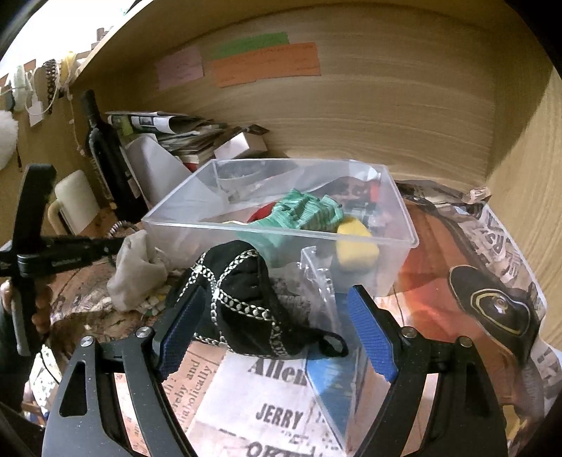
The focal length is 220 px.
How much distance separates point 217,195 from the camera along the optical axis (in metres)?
0.33

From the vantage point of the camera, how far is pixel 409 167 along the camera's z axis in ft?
1.02

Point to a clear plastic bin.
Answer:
[400, 243]

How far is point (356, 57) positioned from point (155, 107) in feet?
1.57

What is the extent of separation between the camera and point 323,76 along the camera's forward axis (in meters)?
0.28

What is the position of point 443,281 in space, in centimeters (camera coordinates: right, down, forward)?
(18.1, 5.2, 17.8)

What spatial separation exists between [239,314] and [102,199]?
448 mm

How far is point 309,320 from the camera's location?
14.0cm

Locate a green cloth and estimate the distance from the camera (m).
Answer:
(301, 211), 0.222 m

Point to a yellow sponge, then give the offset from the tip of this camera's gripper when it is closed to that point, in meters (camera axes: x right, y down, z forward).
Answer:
(356, 246), offset (0.058, -0.027, 0.022)

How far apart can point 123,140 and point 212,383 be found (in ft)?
1.37

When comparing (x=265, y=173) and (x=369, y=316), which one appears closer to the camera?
(x=369, y=316)

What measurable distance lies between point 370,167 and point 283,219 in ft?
0.47

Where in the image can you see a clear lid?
(326,316)

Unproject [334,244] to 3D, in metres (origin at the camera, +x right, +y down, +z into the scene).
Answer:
(0.043, 0.008, 0.155)

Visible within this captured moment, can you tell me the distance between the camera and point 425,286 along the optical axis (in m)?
0.18

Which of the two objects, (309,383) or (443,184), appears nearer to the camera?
(309,383)

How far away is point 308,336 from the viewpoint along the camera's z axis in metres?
0.13

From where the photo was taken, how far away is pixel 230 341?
13.0cm

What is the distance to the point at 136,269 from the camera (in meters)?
0.17
